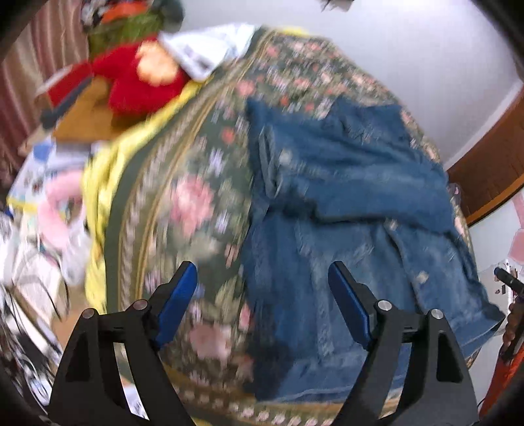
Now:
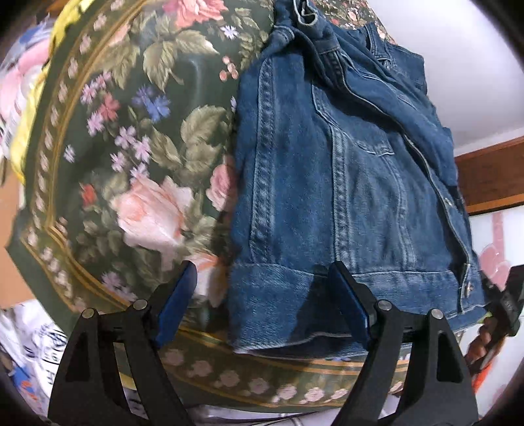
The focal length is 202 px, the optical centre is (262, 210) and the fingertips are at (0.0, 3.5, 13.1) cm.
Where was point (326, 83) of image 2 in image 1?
[305, 217]
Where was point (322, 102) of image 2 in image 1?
[304, 235]
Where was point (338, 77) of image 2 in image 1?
[312, 209]
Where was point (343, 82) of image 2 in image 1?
[318, 211]
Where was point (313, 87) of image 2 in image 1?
[296, 226]
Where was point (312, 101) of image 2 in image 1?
[295, 242]
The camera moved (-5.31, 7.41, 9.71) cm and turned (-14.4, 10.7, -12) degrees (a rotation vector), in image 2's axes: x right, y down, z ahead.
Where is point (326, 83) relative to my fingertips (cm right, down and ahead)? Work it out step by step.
Same point in image 1: (305, 217)
Lens distortion: too large to triangulate
Depth ~ 15.7 cm
Right of the camera ~ 6.0 cm
Down from the camera ~ -12.1 cm
From the fingertips = (right, down, depth) - fingertips = (6.0, -12.1, 15.7) - (0.0, 3.5, 13.1) = (6.0, -15.6, 2.6) cm
Is that point where the fingertips would close? no
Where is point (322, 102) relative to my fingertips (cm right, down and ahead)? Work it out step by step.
Same point in image 1: (304, 235)
Lens distortion: too large to triangulate
Depth ~ 15.3 cm
Right of the camera ~ 5.2 cm
Down from the camera ~ -9.5 cm
From the fingertips = (right, down, depth) - fingertips = (5.2, -9.5, 15.3) - (0.0, 3.5, 13.1) = (5.2, -13.0, 2.2) cm
Is that point where the fingertips would close? no
